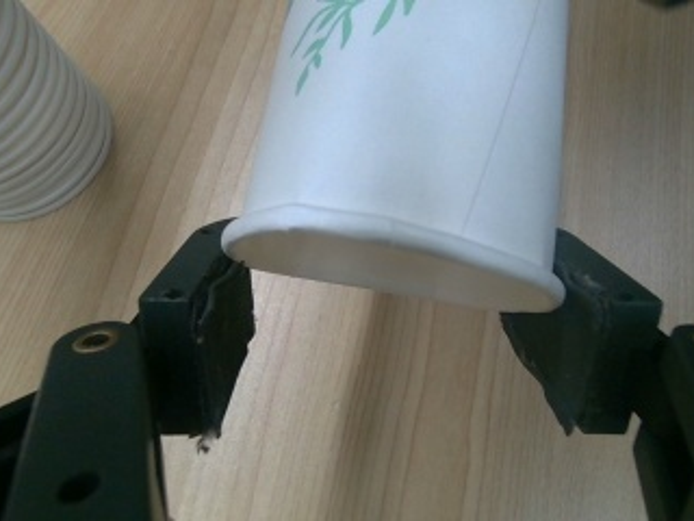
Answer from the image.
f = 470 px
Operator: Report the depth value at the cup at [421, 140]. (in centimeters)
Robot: 6.6
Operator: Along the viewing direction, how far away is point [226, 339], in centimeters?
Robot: 9.0
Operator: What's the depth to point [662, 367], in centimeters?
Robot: 7.3
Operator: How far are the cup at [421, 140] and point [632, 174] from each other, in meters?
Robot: 0.154
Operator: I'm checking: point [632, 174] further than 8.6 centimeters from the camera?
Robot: yes
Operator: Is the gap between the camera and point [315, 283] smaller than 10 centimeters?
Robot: no
